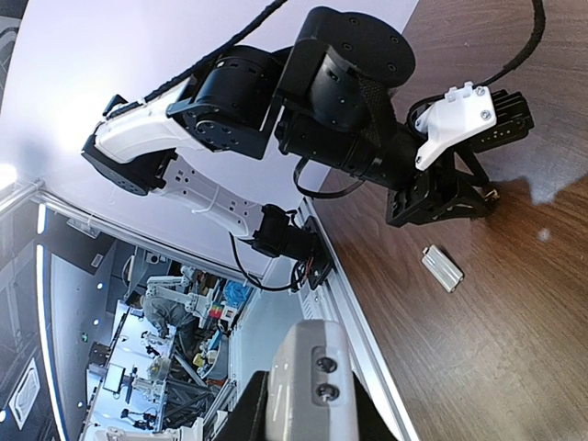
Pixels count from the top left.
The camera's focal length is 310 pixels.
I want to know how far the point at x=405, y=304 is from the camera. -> 33.6 cm
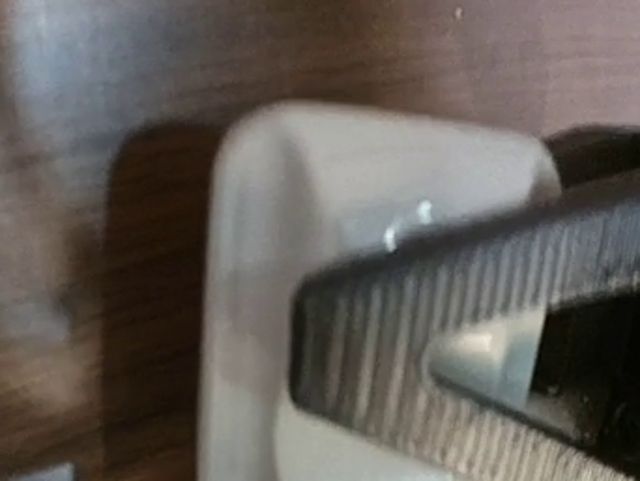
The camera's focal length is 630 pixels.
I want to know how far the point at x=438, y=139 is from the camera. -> 7.7 cm
